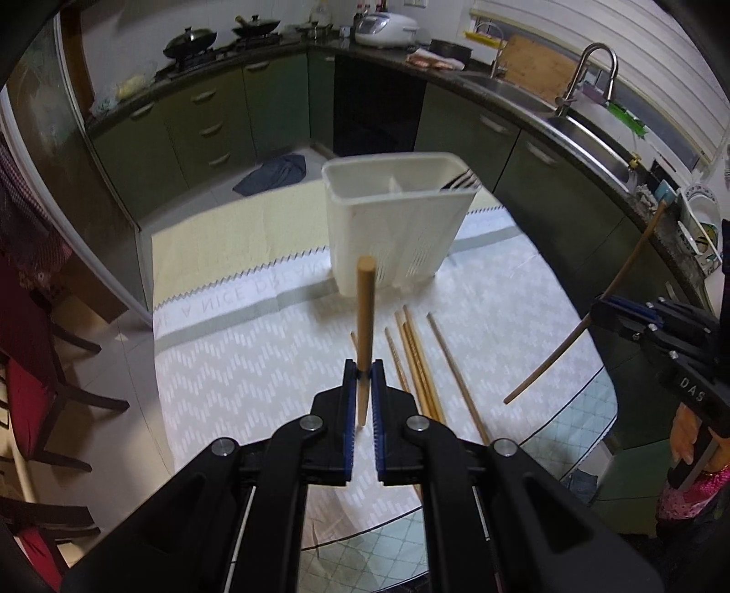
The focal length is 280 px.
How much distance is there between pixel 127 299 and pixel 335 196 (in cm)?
108.8

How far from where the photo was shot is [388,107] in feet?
3.351

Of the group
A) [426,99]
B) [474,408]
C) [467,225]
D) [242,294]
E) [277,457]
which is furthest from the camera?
[426,99]

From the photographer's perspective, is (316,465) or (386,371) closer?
(316,465)

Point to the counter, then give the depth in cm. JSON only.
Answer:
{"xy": [496, 101], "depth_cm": 64.4}

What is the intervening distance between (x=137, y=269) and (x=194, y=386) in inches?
50.50

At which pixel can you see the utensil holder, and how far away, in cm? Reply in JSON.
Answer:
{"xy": [395, 228], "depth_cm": 25.4}

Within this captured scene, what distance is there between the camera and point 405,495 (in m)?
0.238

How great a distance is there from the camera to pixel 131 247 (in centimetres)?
110.6

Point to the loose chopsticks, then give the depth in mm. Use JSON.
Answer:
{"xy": [418, 361], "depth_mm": 311}

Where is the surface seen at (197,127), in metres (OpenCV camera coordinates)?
(-0.897, -0.942, 1.118)

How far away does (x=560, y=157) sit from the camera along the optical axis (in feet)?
1.914

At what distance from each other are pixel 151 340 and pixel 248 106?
4.408ft

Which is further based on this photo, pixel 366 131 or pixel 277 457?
pixel 366 131

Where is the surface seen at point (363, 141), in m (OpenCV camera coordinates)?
(0.009, -0.831, 1.306)

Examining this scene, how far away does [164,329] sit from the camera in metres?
0.311

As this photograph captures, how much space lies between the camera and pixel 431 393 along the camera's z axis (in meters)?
0.291

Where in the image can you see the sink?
[589, 132]

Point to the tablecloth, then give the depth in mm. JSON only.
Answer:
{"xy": [256, 365], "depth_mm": 300}

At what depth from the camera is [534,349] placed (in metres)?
0.329

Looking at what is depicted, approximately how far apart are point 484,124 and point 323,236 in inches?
29.64

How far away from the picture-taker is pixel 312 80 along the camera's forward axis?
1266mm
